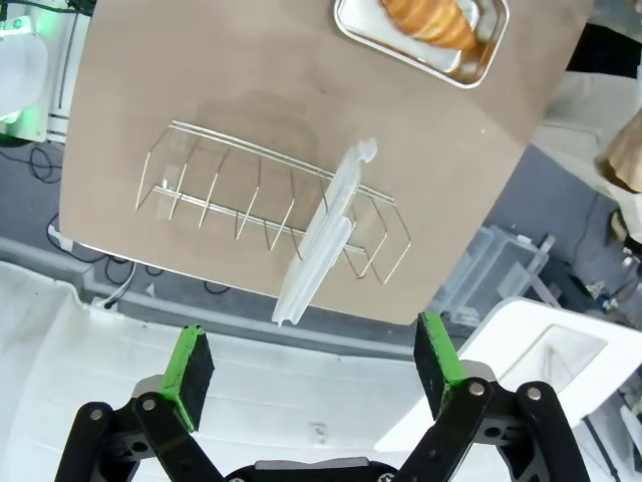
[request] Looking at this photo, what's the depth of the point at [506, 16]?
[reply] 31.5 cm.
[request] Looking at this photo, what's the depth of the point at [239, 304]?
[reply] 170.5 cm.
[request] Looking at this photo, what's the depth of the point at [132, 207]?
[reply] 43.5 cm.
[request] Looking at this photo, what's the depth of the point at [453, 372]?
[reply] 9.9 cm.
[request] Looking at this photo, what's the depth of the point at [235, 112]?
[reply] 39.5 cm.
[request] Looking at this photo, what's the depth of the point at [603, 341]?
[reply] 84.3 cm.
